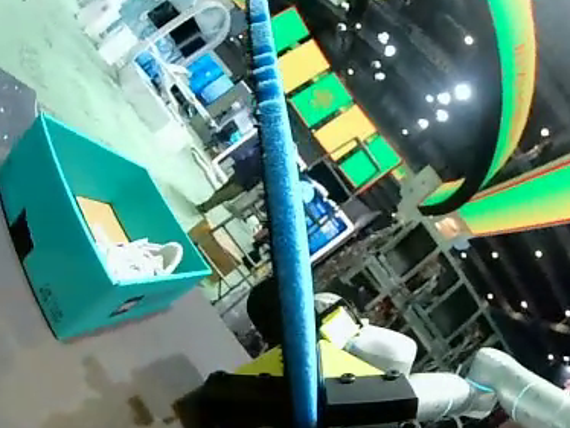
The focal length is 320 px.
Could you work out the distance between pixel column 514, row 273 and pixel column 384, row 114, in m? 4.540 m.
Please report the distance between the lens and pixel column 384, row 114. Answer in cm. 672.6 cm.
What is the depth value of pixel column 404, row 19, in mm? 4627 mm.
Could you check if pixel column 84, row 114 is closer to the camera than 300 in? Yes.
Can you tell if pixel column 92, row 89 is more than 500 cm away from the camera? No.
